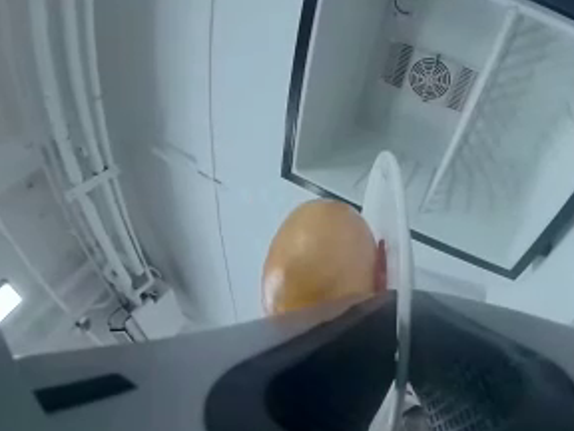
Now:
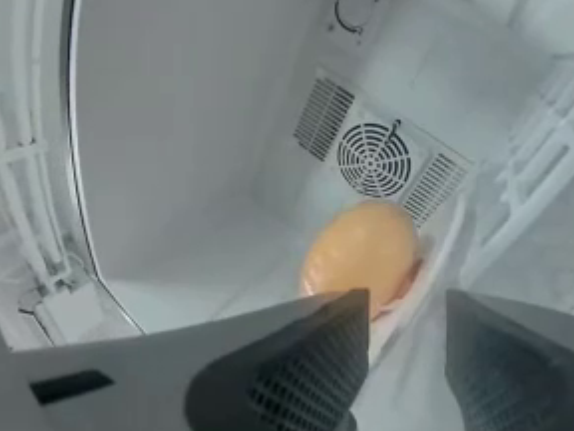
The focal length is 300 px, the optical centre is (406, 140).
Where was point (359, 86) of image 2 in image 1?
[415, 41]
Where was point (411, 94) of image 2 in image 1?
[443, 38]
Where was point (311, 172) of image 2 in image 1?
[394, 95]
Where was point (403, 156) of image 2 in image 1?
[445, 71]
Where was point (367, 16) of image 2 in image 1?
[413, 5]
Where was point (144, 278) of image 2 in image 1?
[317, 166]
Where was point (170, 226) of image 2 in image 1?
[323, 138]
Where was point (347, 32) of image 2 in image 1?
[404, 15]
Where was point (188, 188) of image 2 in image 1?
[333, 113]
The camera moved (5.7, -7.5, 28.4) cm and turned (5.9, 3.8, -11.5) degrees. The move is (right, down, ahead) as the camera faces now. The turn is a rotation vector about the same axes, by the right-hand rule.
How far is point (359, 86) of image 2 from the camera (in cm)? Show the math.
Same point in image 1: (415, 41)
Lens distortion: small
Corrected for the turn = (415, 41) rotated by (-5.9, -3.8, 11.5) degrees = (411, 76)
Shift in x = 411 − 359 = 52 px
Pixels from centre = 411 − 406 = 5 px
Depth = (focal length × move right − pixels from centre × move ahead) ÷ shift = (300 × 5.7 − 5 × 28.4) ÷ 52 = (1710 − 142) ÷ 52 = 1568 ÷ 52 = 30.2 cm
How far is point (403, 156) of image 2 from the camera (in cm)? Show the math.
Same point in image 1: (445, 71)
Lens distortion: small
Corrected for the turn = (445, 71) rotated by (-5.9, -3.8, 11.5) degrees = (434, 110)
Shift in y = 110 − 156 = -46 px
Pixels from centre = 110 − 140 = -30 px
Depth = (focal length × move down − pixels from centre × move ahead) ÷ shift = (300 × (-7.5) − (-30) × 28.4) ÷ (-46) = (-2250 − (-852)) ÷ (-46) = -1398 ÷ (-46) = 30.4 cm
